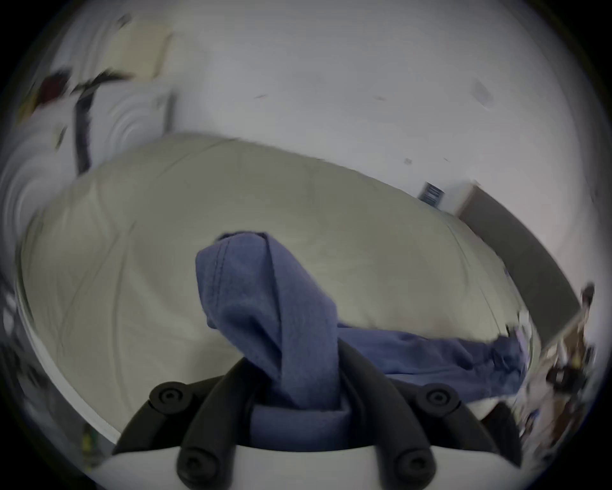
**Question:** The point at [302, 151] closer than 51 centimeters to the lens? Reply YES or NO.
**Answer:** NO

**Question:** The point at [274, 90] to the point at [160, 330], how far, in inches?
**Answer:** Roughly 45.3 inches in a straight line.

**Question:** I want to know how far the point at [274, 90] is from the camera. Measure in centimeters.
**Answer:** Roughly 76.3 centimeters from the viewpoint.

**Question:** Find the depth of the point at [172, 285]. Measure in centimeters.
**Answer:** About 20.8 centimeters.

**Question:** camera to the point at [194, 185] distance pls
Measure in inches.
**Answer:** The camera is 16.6 inches from the point at [194, 185].

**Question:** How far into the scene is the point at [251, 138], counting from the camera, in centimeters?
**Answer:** About 94.3 centimeters.

